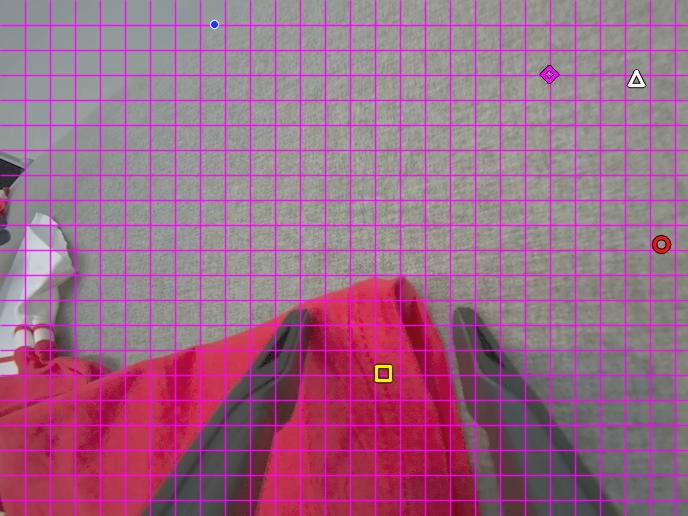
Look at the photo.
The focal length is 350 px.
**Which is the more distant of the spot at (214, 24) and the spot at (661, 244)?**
the spot at (214, 24)

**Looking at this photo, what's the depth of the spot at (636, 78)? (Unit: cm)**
8.6cm

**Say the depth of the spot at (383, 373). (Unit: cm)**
9.3cm

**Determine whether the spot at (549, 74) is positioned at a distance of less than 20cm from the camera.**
yes

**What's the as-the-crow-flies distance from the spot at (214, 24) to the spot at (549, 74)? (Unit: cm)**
24.2cm

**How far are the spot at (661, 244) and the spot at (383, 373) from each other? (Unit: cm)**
7.2cm

